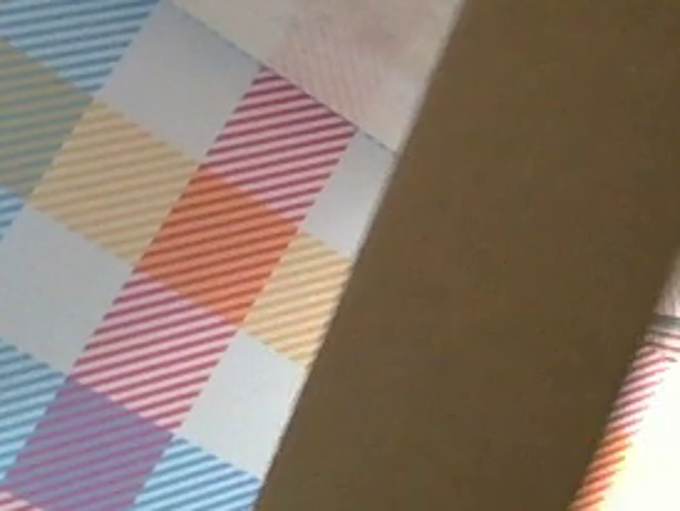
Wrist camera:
<question>The point at column 490, row 284 vs the point at column 120, row 23, which is nearer the lens? Tell me briefly.</question>
<answer>That's the point at column 490, row 284.</answer>
<question>From the camera's viewpoint, is the point at column 40, row 127 closer in than the point at column 490, row 442? Write 1 for yes and 0 for no.</question>
<answer>0</answer>
<question>Distance of the point at column 40, row 127 relative to the point at column 490, row 284? Use cm. Tell me briefly.</question>
<answer>It comes to 63.3 centimeters.</answer>
